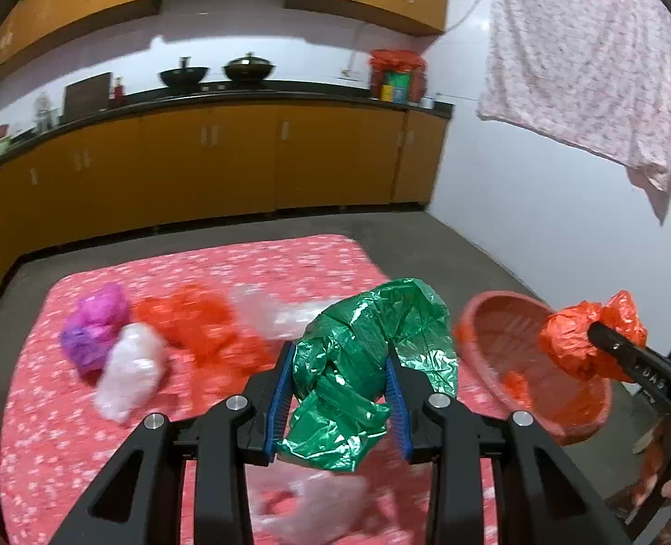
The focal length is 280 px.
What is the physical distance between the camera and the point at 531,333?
413 millimetres

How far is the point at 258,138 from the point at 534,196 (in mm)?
1516

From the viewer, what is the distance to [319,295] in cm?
35.5

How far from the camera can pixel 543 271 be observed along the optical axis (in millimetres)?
1233

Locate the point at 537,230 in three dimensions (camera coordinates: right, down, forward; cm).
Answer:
(108.8, -23.0, 123.3)

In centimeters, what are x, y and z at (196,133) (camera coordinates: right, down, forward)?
(-71.7, -71.7, 120.2)

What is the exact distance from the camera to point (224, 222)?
5.252 ft

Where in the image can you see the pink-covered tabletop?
(65,438)

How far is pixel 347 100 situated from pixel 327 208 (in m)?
0.72

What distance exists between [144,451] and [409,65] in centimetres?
230.6

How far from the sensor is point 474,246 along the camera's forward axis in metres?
1.70

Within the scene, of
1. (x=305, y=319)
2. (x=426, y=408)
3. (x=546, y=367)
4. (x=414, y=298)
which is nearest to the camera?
(x=426, y=408)

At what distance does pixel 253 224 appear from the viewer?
1.62m

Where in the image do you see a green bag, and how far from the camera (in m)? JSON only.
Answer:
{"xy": [363, 369], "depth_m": 0.099}

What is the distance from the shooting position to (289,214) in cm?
176.4

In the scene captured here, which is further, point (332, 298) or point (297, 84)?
point (297, 84)

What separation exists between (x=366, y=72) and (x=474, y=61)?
2.775ft

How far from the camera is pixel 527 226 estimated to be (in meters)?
1.29

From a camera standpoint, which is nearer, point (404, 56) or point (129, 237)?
point (129, 237)
